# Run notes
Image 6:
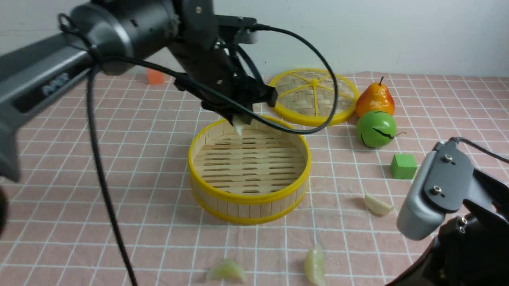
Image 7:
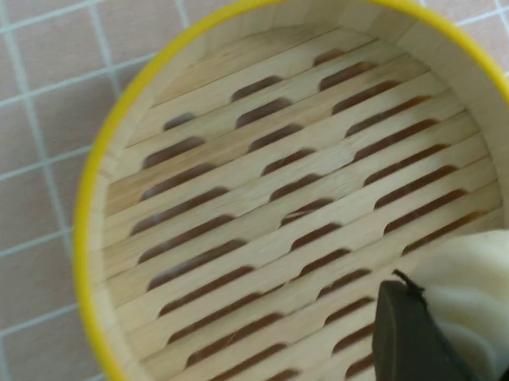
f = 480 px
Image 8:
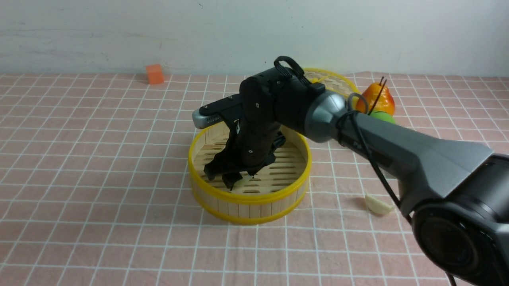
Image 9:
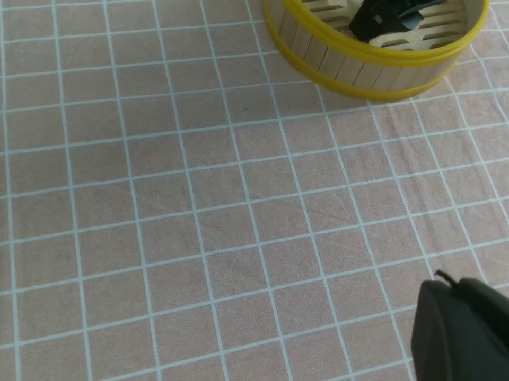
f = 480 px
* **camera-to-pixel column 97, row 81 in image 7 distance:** 29 cm.
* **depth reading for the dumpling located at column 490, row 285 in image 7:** 11 cm.
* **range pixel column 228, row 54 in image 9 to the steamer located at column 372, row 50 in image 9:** 15 cm.
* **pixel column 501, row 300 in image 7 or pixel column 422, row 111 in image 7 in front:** Pixel column 501, row 300 in image 7.
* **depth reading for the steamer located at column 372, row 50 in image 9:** 44 cm.
